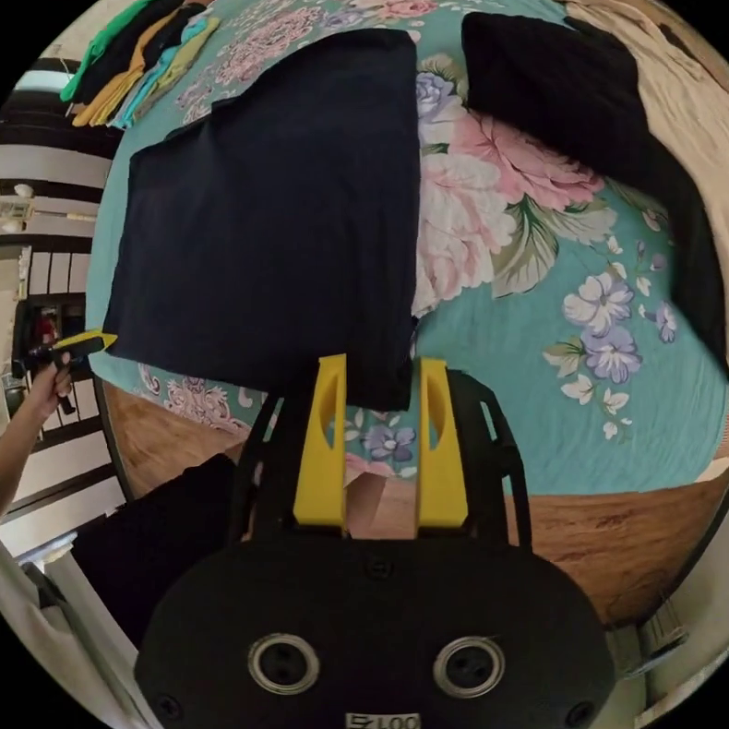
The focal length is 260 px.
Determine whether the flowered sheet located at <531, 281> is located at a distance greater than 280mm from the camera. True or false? False.
